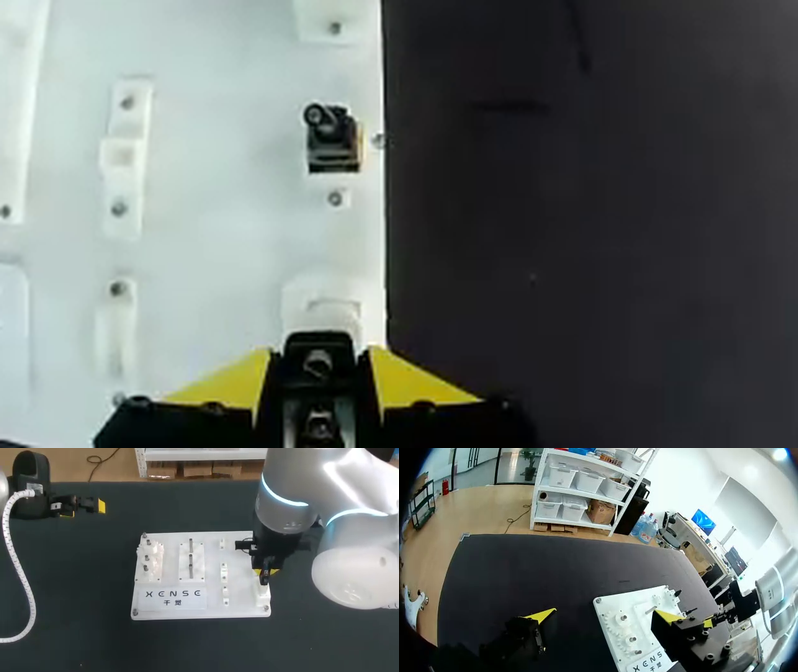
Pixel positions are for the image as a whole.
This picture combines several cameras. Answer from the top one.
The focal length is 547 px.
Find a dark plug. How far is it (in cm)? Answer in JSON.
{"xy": [330, 137], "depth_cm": 17.2}
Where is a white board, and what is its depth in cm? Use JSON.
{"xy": [37, 111], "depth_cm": 19.6}
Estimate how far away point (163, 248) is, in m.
0.187
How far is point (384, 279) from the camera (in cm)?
18.5
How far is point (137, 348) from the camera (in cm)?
18.1
